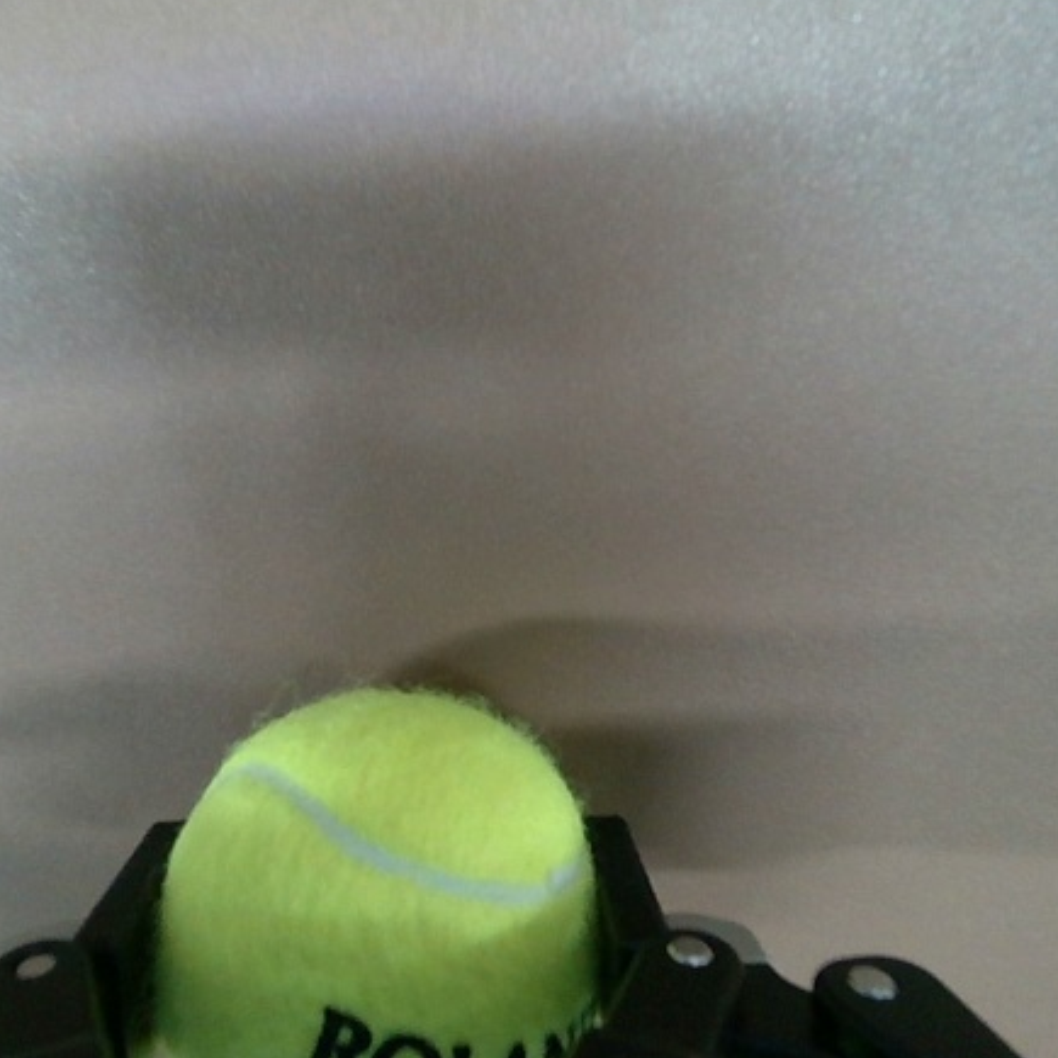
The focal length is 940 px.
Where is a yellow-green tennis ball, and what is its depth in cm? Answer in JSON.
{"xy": [378, 925], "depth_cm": 11.1}
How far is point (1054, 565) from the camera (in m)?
0.137
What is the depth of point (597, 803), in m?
0.165
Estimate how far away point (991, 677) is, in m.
0.145
